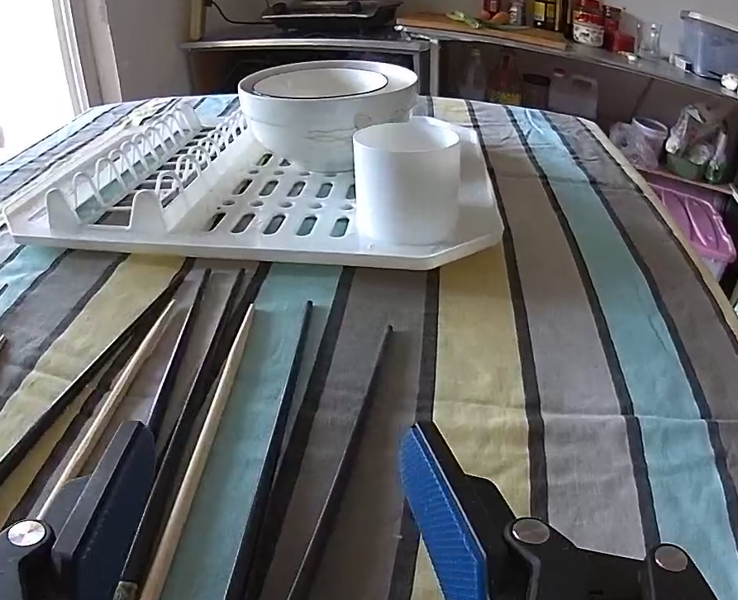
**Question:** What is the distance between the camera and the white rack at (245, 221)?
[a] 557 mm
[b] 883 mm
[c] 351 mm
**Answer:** c

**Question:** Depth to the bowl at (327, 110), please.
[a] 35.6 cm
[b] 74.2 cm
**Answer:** a

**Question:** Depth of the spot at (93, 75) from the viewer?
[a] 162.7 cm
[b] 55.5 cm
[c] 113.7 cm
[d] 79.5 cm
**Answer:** c

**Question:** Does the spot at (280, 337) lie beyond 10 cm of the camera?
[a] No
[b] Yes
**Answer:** b

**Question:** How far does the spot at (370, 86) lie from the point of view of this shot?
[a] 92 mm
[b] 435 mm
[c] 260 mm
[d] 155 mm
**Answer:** b

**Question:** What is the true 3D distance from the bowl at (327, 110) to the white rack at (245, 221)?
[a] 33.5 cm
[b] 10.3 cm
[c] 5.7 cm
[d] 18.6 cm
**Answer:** b

